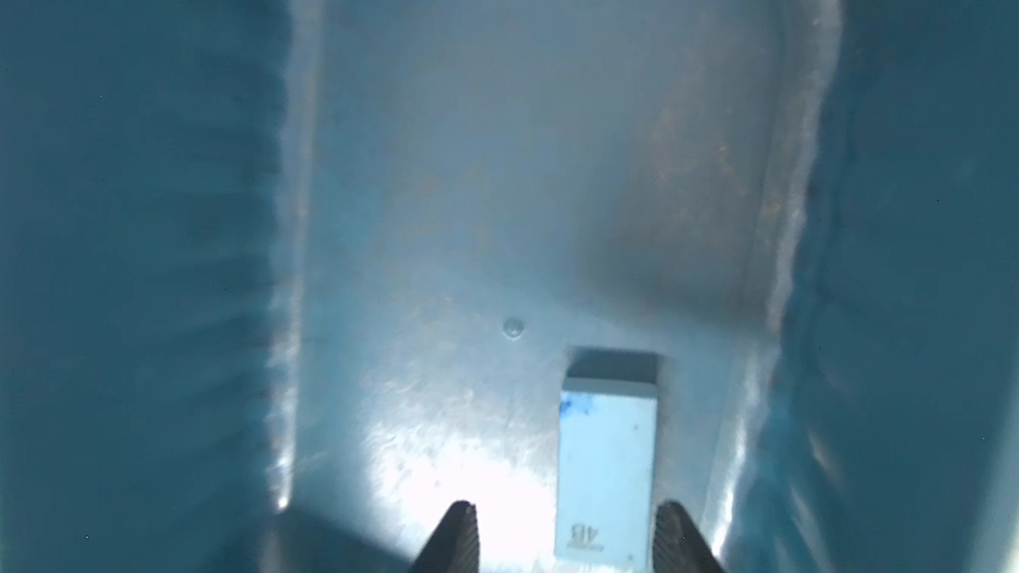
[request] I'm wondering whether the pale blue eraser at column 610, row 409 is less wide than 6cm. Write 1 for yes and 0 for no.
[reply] 1
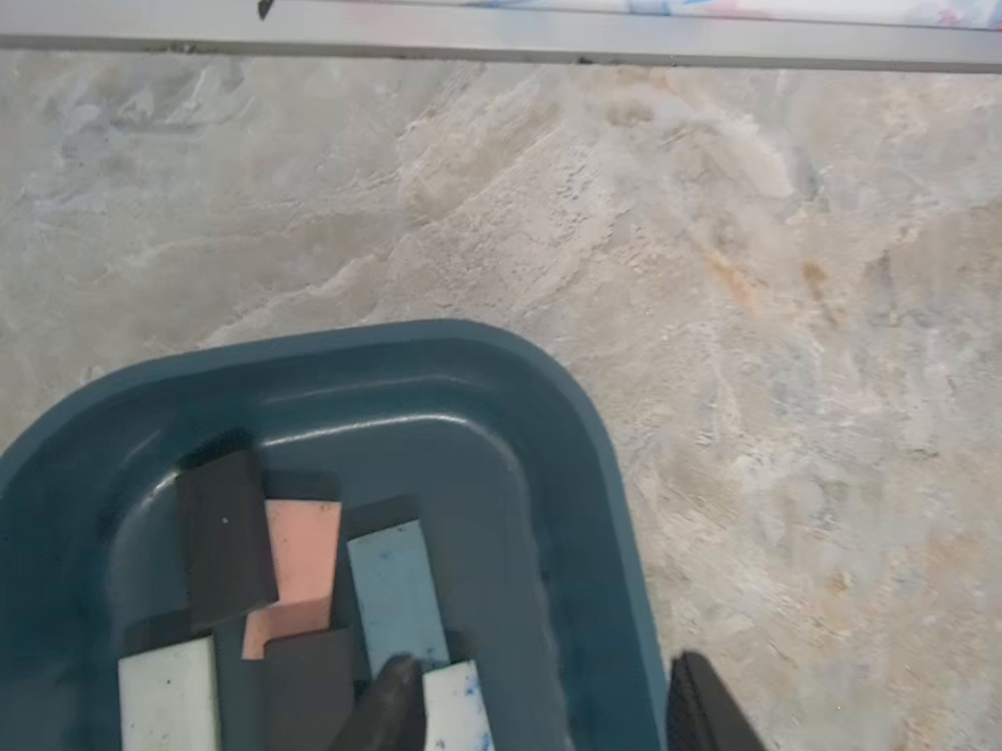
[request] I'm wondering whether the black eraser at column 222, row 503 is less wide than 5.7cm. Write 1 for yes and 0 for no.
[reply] 1
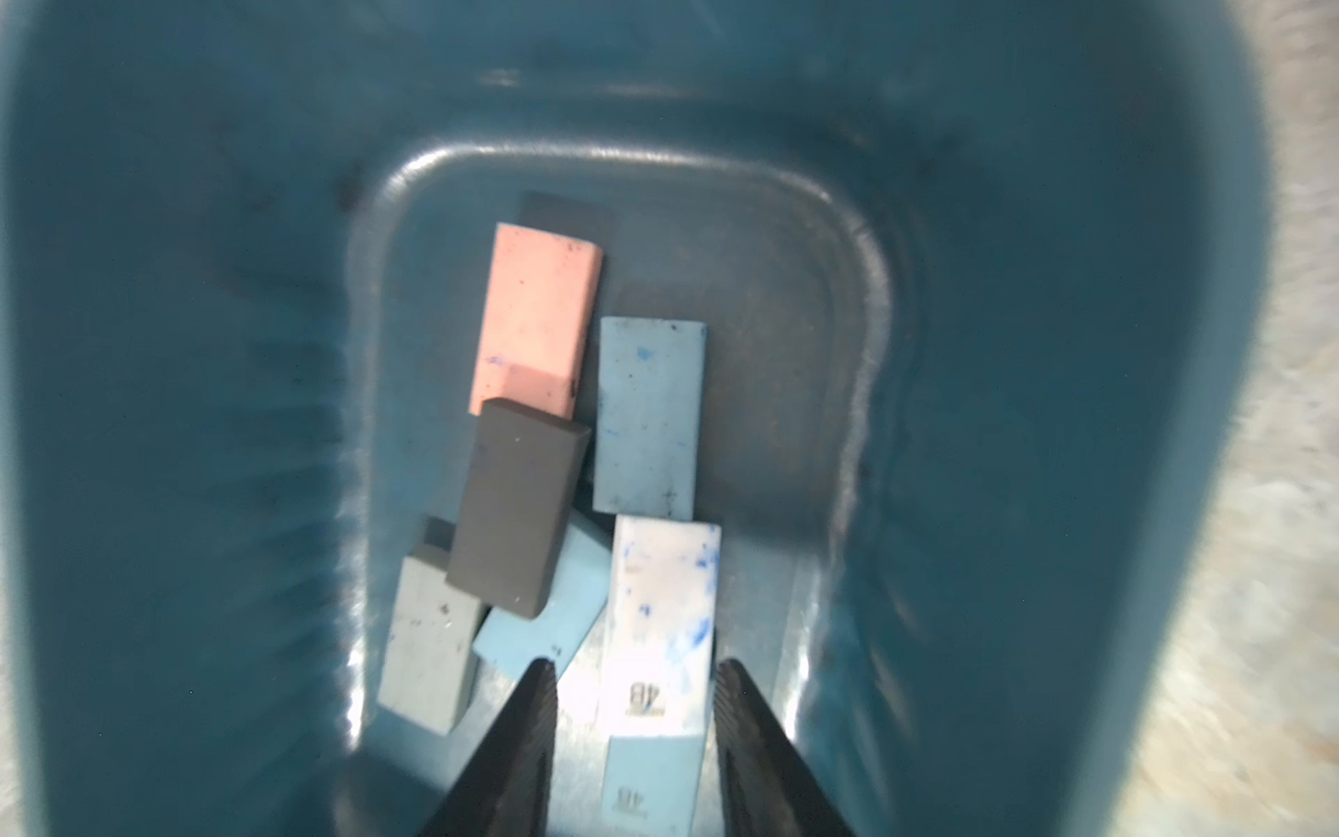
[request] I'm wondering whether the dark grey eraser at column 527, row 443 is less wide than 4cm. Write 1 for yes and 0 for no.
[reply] 1
